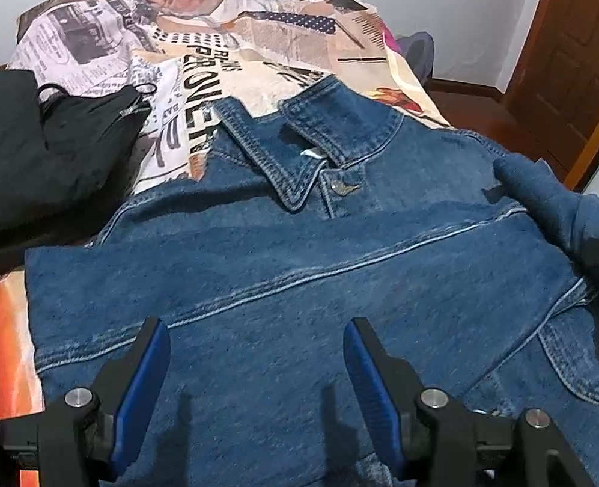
**Question:** From the camera, how far is the spot at x=218, y=471? (in centimetres)
**Answer:** About 14.4 cm.

**Question:** From this vantage point, how far off is the spot at x=350, y=291? (in centimetres)
**Answer:** About 21.3 cm.

**Question:** Which sits further from the lens, the spot at x=458, y=281 or the spot at x=467, y=93?
**Answer:** The spot at x=467, y=93.

**Question:** How far away does the spot at x=420, y=186 sit from the point where this was shot? (in centimetres)
**Answer:** About 29.4 cm.

**Question:** Determine the distance from the spot at x=467, y=93 to the spot at x=211, y=377. (in centimetres)
**Answer:** About 230.3 cm.

**Question:** Given 38 cm, is the spot at x=211, y=377 nearer the camera than that?
**Answer:** Yes.

**Question:** In three-dimensional space, how far apart are the spot at x=458, y=281 and the spot at x=420, y=186? (in centimetres)
**Answer:** About 11.2 cm.

